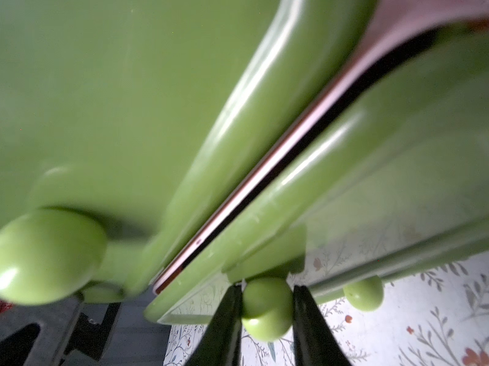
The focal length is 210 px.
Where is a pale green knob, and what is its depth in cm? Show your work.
Pixel: (45, 252)
Edges: (46, 209), (46, 303)
Size in the image = 303 − 209 = 94 px
True size ≈ 2.4 cm
Depth = focal length × true size ÷ size in the image = 210 × 2.4 ÷ 94 = 5.4 cm
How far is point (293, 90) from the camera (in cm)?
4.0
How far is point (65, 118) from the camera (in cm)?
3.8
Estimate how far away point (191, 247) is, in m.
0.078
